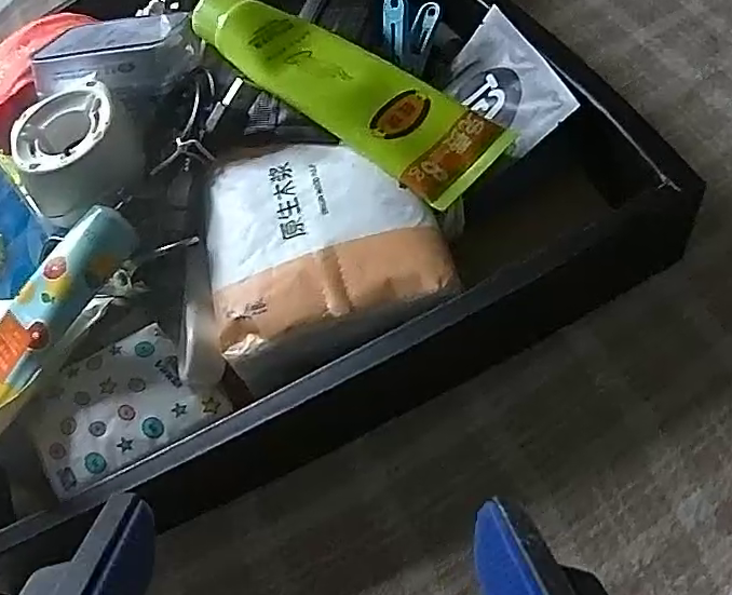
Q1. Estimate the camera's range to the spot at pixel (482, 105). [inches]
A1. around 10.5 in

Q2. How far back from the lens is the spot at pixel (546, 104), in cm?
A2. around 24.5 cm

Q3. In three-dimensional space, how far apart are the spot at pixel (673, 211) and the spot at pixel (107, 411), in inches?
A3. around 8.4 in

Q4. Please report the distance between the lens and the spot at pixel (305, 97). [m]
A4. around 0.246 m

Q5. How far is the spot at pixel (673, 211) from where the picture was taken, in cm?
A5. around 21.2 cm

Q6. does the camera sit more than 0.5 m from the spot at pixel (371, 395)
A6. no

